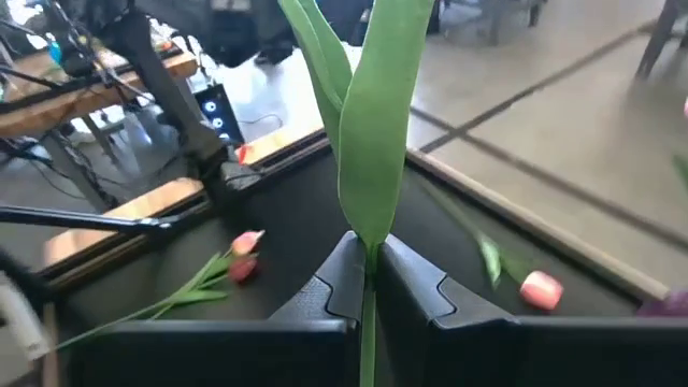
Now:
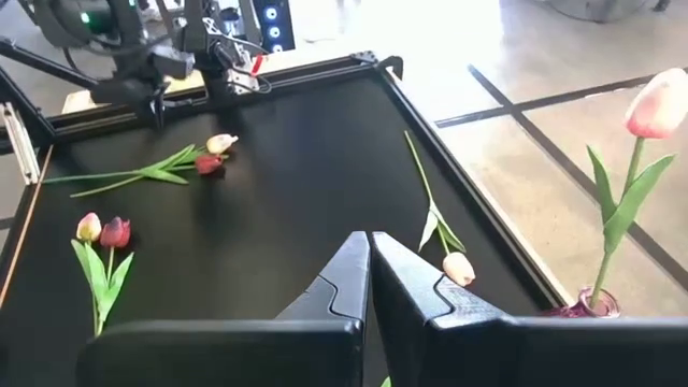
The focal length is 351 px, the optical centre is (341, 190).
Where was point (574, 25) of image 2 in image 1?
[474, 52]
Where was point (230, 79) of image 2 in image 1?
[227, 176]
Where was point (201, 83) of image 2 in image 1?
[198, 188]
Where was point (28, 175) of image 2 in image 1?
[33, 347]
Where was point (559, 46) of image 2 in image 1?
[470, 71]
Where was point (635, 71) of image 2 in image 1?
[538, 76]
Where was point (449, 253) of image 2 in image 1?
[520, 277]
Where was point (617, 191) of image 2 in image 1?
[573, 178]
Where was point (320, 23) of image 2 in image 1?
[254, 104]
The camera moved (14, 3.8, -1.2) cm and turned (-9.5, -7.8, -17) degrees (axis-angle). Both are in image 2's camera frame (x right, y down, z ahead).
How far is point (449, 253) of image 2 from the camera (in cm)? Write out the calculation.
In image 1: (520, 277)
Lens distortion: small
Without the rotation = (520, 277) rotated by (9.5, 7.8, 17) degrees = (548, 279)
Shift in x = 548 - 449 = 99 px
Pixels from centre = 548 - 341 = 207 px
Depth = (focal length * move right - pixels from centre * move ahead) / shift = (351 * 14 - 207 * (-1.2)) / 99 = (4914 - (-248.4)) / 99 = 5162.4 / 99 = 52.1 cm
